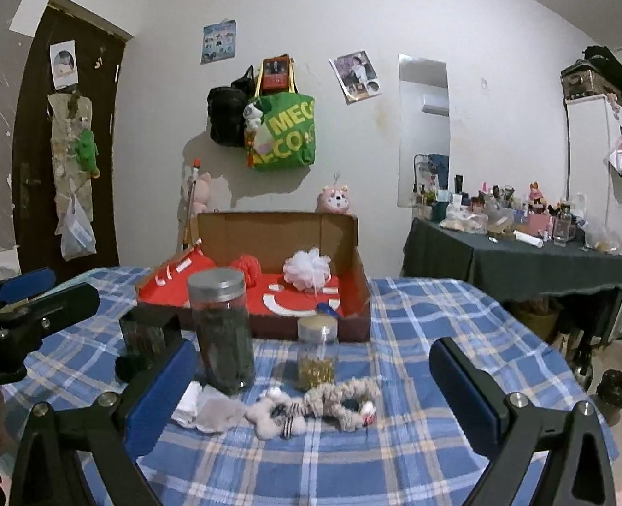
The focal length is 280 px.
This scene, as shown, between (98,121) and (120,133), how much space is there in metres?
0.196

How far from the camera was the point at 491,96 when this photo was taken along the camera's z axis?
49.32 inches

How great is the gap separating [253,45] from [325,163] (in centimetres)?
82.1

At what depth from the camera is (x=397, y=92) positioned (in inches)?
51.14

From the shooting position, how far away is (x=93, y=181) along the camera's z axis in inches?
50.41

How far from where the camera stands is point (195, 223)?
1.996 ft

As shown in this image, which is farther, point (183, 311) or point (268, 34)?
point (268, 34)

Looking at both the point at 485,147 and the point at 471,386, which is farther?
the point at 485,147

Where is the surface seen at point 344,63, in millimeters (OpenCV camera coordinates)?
(181, -1021, 1268)

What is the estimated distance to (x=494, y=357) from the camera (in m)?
0.313

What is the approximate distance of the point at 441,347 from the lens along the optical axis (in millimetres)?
96

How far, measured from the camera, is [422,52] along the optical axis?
4.008 feet

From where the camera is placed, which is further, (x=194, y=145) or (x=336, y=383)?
(x=194, y=145)

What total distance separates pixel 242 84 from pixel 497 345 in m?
1.496

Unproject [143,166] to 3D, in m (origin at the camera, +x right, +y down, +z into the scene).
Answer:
(-1.024, -0.531, 1.451)

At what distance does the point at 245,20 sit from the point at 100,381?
1.794 metres

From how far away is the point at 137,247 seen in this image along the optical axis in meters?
1.584

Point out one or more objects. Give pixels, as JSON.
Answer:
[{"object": "beige ruffled scrunchie", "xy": [342, 400]}]
